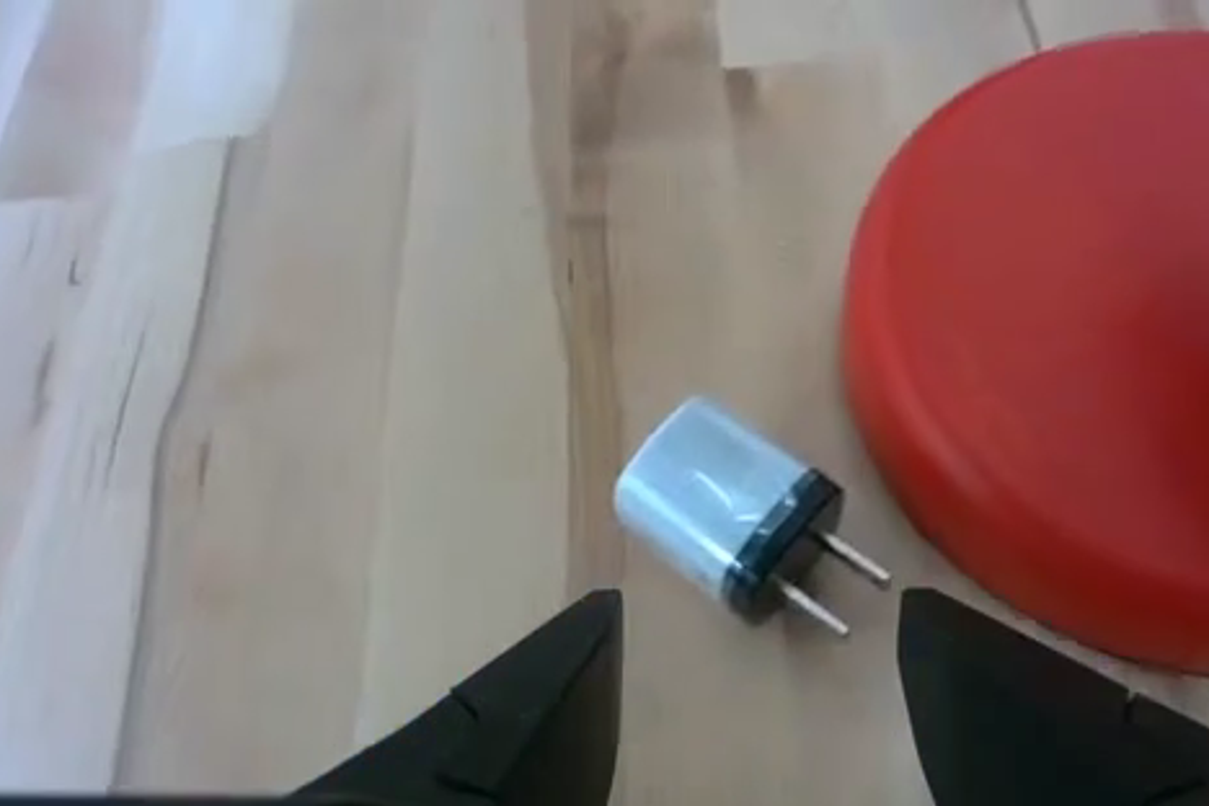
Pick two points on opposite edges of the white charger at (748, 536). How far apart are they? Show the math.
Physical size ≈ 2.8 cm
Endpoints: (708, 593), (801, 463)
Size in pixels = √((801 − 708)² + (593 − 463)²) = 160 px
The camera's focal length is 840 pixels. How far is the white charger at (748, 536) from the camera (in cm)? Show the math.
Distance = focal length × physical size ÷ size in pixels = 840 × 2.8 ÷ 160 = 14.7 cm
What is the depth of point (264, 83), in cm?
24.7
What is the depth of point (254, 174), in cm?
23.2
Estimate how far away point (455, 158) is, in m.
0.23
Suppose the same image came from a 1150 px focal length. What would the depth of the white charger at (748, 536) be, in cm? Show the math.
Distance = focal length × physical size ÷ size in pixels = 1150 × 2.8 ÷ 160 = 20.1 cm
